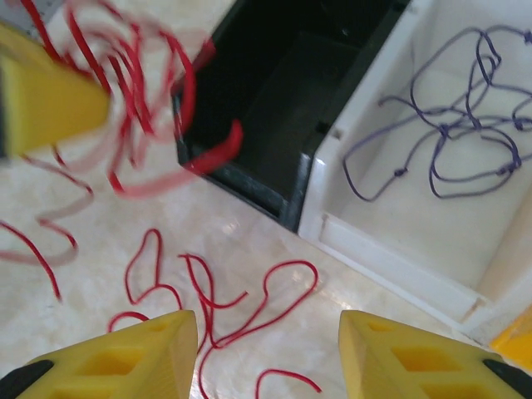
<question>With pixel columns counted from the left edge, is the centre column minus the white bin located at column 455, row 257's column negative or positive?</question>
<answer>negative</answer>
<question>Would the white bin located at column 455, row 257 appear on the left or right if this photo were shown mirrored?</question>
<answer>left</answer>
